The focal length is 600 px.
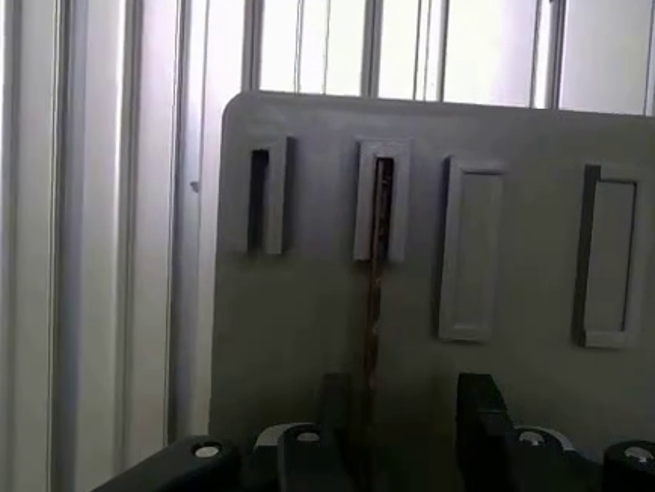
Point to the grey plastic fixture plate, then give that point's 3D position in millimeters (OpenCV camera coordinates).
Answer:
(282,343), at (-14, 32, 199)

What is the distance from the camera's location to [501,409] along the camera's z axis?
13.3 cm

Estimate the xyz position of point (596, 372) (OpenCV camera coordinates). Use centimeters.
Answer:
(9.0, 4.2, 19.7)

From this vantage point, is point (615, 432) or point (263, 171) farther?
point (615, 432)

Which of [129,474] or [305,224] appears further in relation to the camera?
[305,224]

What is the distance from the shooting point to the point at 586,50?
0.19m

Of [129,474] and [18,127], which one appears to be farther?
[18,127]

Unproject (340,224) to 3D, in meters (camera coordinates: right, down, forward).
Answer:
(0.004, -0.007, 0.192)

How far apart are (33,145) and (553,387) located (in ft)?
0.63

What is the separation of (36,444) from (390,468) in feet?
0.40

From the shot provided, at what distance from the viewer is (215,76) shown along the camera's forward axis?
19.7 cm

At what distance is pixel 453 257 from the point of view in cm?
18.8

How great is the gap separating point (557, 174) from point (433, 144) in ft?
0.14

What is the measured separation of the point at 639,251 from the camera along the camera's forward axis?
0.609ft

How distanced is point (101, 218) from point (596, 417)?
0.590 ft

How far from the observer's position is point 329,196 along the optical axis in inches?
7.52

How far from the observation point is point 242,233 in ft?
0.61

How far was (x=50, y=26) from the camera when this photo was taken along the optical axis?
19.7 cm
